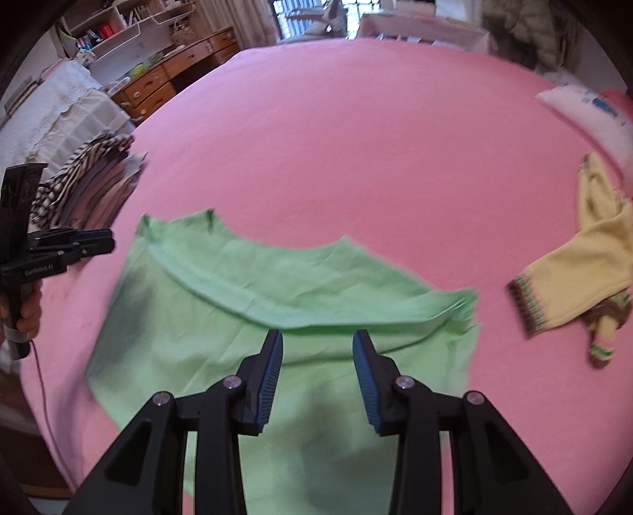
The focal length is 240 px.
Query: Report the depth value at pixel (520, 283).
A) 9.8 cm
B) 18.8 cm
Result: B
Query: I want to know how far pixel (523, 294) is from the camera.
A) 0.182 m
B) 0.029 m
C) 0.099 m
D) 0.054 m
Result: A
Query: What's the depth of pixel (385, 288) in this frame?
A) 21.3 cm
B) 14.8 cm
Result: A
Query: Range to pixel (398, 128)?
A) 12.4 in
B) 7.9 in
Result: A
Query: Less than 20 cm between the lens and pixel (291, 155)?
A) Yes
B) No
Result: B
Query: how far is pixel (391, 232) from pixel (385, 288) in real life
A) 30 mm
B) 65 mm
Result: B
